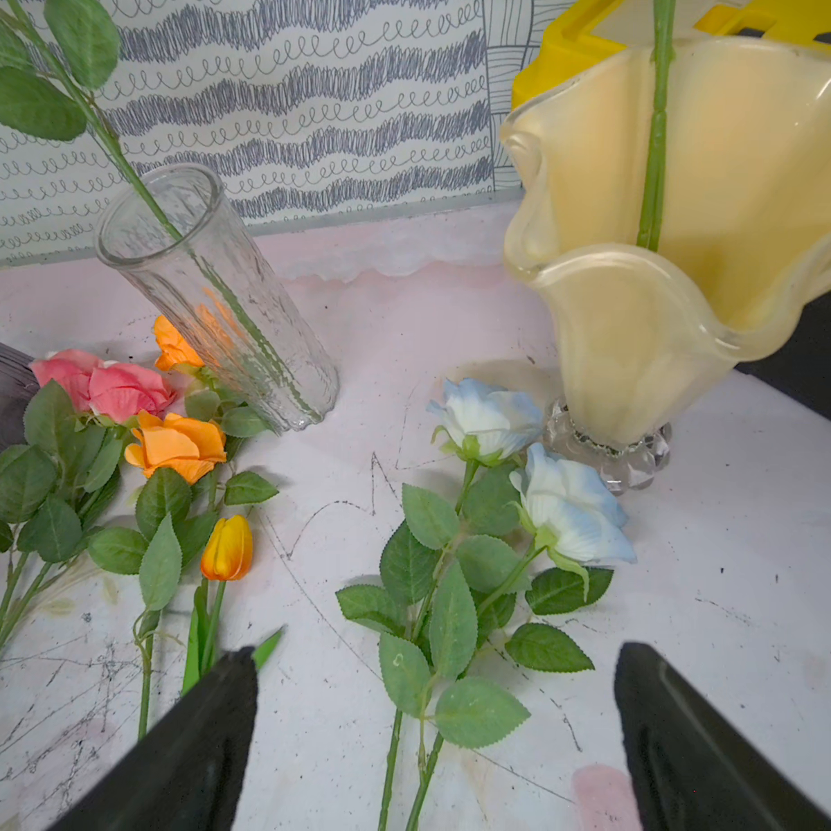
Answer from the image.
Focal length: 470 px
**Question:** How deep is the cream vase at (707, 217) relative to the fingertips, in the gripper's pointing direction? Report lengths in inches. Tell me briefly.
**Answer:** 7.1 inches more.

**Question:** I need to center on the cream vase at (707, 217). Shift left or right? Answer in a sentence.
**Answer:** Pretty sure it's right.

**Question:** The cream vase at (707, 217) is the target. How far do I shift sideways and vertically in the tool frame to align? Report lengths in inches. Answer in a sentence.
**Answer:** The gripper should go 5.3 inches right and 2.5 inches up.

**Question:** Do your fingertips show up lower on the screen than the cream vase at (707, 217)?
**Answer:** Yes.

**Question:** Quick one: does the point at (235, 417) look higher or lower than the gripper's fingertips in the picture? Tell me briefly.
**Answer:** In the picture, the point at (235, 417) appears higher than the gripper's fingertips.

